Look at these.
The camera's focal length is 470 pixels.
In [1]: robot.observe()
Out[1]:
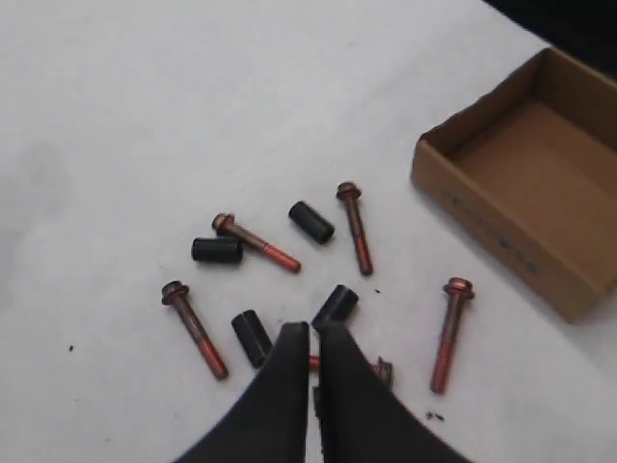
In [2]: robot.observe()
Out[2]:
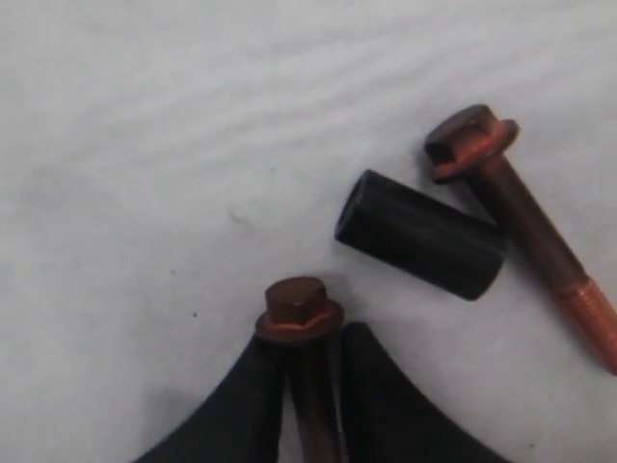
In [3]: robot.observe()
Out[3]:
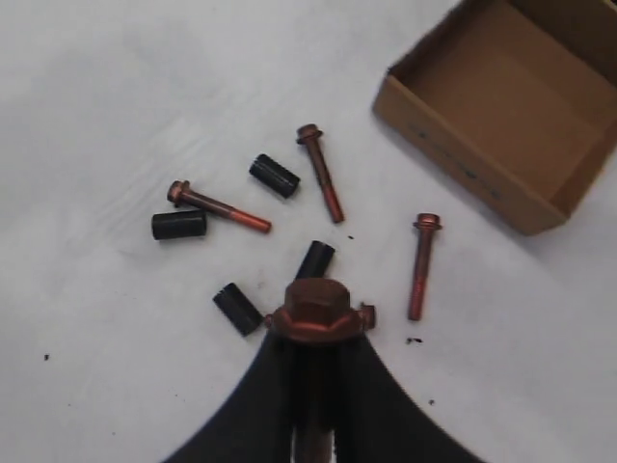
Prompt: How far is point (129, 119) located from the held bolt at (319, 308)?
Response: They're about 29 centimeters apart.

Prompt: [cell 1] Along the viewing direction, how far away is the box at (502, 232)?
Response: 31 centimeters or so.

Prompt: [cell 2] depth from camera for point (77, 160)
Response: Roughly 11 centimeters from the viewpoint.

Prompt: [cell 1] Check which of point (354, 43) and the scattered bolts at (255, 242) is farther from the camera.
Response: The more distant is point (354, 43).

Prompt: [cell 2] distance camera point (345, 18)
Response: Point (345, 18) sits about 10 centimeters away.

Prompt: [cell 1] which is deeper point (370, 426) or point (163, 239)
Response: Point (163, 239) is the farther one.

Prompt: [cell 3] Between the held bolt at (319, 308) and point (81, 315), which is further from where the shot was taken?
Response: I'd go with point (81, 315).

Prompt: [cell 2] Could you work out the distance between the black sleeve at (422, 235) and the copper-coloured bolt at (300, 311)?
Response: Best guess: 3 centimeters.

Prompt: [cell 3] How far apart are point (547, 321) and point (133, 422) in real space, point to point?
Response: Straight line: 29 centimeters.

